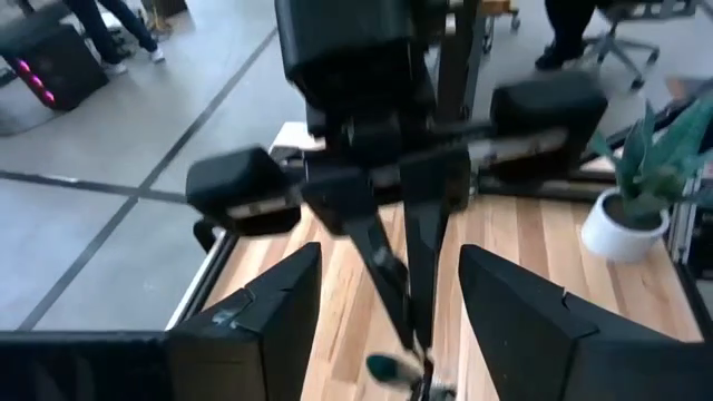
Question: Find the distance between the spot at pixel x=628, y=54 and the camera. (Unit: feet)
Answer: ~8.4 feet

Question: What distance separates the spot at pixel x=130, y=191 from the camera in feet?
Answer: ~7.0 feet

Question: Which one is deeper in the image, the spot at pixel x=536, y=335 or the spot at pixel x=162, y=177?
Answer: The spot at pixel x=162, y=177

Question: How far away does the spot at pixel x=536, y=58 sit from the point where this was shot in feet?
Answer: ~8.9 feet

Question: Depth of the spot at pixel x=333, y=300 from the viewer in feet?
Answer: ~1.9 feet

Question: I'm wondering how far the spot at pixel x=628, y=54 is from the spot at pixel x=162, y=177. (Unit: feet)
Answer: ~10.8 feet

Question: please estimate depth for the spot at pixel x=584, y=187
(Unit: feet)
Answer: ~2.2 feet

